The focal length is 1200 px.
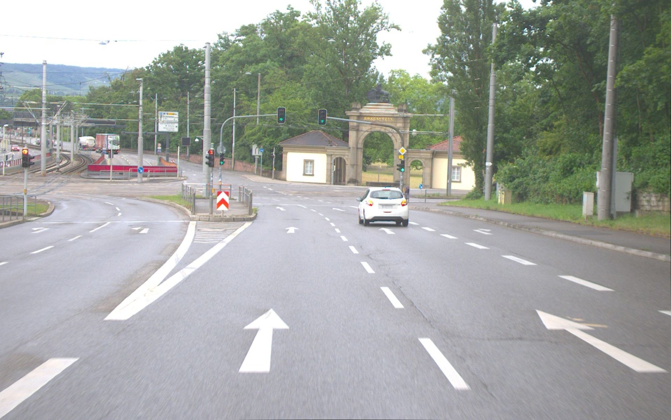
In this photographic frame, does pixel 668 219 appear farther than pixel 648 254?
Yes

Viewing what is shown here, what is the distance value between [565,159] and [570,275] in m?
43.7

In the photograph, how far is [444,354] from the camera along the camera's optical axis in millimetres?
10540

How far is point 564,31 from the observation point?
178ft

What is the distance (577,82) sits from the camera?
68132mm

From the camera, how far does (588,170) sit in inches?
2088

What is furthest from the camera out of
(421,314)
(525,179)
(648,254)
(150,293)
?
(525,179)

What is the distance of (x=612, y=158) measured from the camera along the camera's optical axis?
52028 mm

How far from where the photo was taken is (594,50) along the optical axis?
59.6 m

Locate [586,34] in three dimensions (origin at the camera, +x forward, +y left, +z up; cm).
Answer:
(6019, -1275, 852)

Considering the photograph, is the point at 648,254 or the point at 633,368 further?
the point at 648,254

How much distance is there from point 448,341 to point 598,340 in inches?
59.2

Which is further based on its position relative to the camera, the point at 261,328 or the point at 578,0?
the point at 578,0

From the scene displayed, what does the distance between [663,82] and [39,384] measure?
4112 centimetres

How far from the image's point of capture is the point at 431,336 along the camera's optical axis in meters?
11.7

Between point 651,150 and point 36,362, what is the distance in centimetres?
4217

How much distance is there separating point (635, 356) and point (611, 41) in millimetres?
42018

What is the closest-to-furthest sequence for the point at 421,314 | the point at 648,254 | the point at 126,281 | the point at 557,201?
1. the point at 421,314
2. the point at 126,281
3. the point at 648,254
4. the point at 557,201

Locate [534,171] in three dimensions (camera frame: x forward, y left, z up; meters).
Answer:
(68.09, -11.41, 1.93)

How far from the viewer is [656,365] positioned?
9876 mm

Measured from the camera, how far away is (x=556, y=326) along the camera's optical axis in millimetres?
12699

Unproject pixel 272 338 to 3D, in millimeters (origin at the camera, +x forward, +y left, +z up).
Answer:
(11459, 582, -1262)

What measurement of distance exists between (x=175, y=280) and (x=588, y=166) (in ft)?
129
